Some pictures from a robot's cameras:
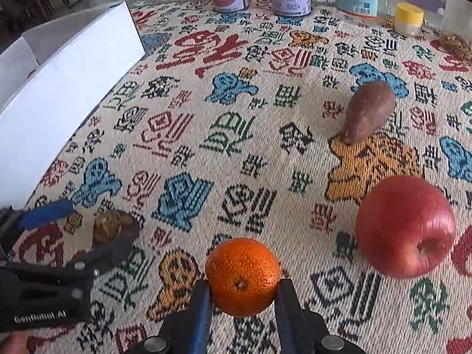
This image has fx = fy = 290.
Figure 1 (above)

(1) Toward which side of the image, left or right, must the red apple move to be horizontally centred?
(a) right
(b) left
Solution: b
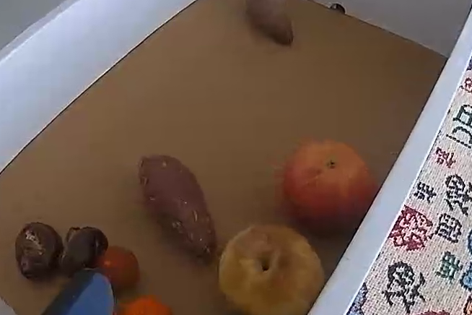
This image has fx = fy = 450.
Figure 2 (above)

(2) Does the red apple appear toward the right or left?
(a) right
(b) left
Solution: a
